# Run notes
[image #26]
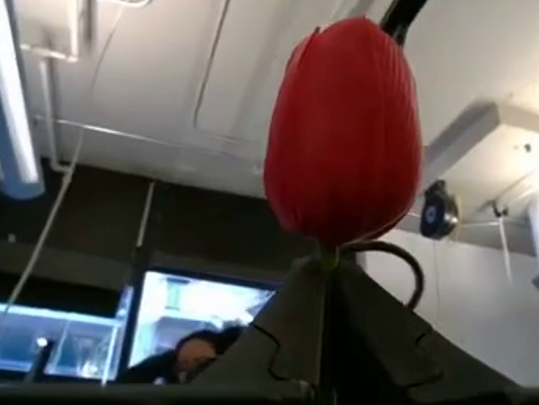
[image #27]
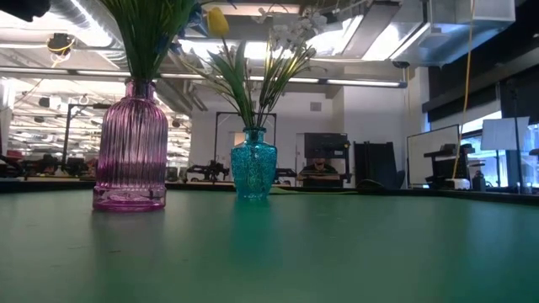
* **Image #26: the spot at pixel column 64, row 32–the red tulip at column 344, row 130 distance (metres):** 2.96
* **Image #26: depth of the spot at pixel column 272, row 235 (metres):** 3.96
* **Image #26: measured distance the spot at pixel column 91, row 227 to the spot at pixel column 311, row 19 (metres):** 2.08
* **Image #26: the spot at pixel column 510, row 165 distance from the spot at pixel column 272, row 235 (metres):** 1.78
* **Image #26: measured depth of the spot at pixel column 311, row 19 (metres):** 2.57
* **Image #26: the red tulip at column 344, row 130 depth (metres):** 0.10
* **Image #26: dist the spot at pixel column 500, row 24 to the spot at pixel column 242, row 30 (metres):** 1.32
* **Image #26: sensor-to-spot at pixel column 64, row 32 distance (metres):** 2.70
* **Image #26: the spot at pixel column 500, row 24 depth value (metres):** 2.50
